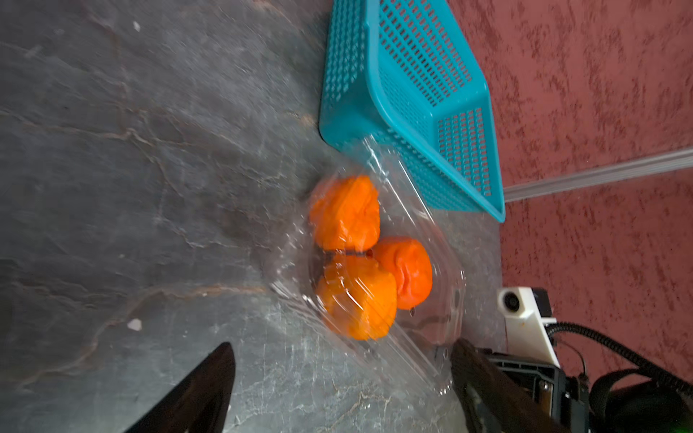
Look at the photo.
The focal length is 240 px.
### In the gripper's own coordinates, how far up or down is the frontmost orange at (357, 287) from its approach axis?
down by 4.9cm

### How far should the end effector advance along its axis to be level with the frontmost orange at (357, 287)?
8.7cm

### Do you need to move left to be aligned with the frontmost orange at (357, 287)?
no

